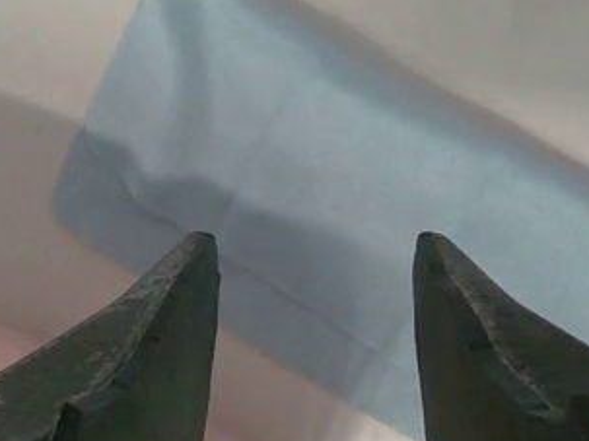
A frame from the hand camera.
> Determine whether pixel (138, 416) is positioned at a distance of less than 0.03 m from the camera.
No
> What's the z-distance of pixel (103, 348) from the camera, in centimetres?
Pixel (103, 348) is at a depth of 9.4 cm.
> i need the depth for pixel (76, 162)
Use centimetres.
Pixel (76, 162) lies at roughly 20.9 cm from the camera.
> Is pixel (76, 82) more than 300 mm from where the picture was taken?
No
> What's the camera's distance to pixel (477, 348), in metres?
From the viewpoint of this photo, pixel (477, 348) is 0.093 m away.
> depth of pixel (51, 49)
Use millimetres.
The z-distance from the camera to pixel (51, 49) is 203 mm.
